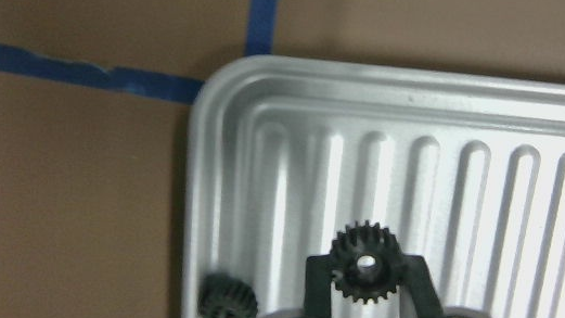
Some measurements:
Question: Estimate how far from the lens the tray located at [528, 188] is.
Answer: 22.0 centimeters

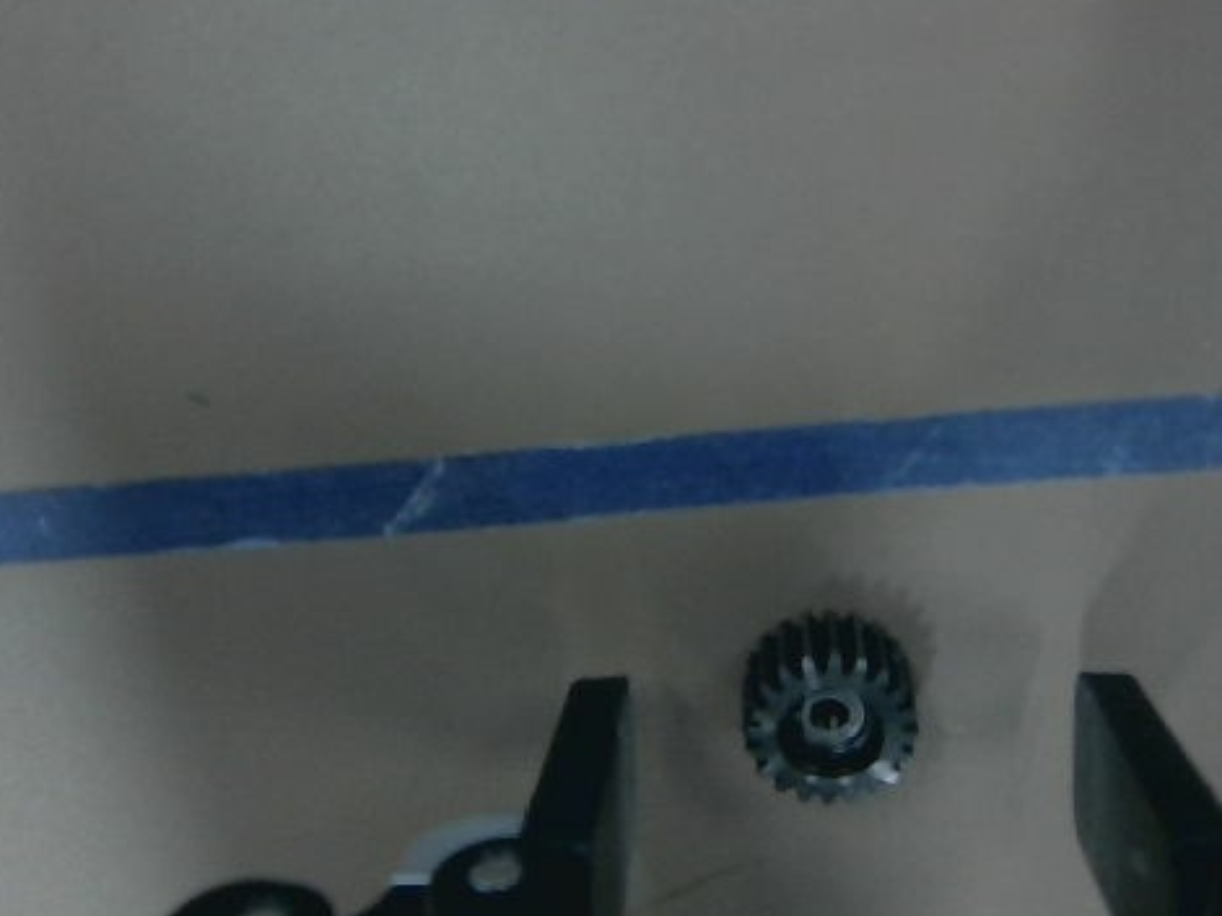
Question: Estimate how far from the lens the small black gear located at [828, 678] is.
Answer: 15.4 centimeters

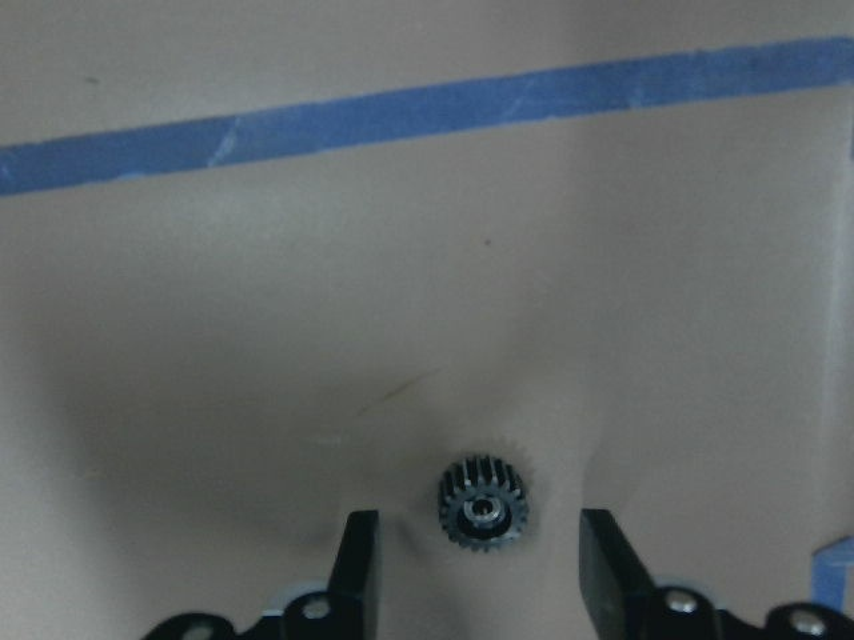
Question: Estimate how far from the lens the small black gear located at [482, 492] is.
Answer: 15.1 centimeters

